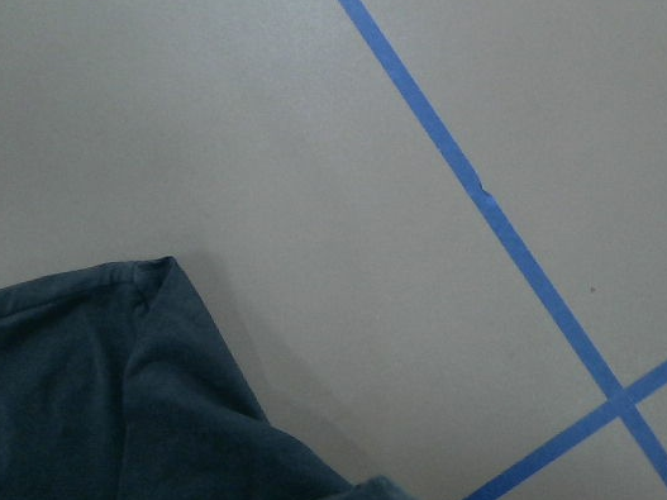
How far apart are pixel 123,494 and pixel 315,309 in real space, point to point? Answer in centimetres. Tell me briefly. About 13.6 centimeters, straight-line.
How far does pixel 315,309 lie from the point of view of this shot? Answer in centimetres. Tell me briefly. 31.6 centimeters from the camera.
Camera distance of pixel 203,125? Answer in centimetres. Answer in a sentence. The camera is 32.0 centimeters from pixel 203,125.
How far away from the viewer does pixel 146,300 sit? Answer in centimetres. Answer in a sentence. It's about 31.0 centimeters away.
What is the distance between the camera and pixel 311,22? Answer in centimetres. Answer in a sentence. I'd say 31.7 centimeters.
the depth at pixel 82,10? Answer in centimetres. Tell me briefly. About 32.2 centimeters.
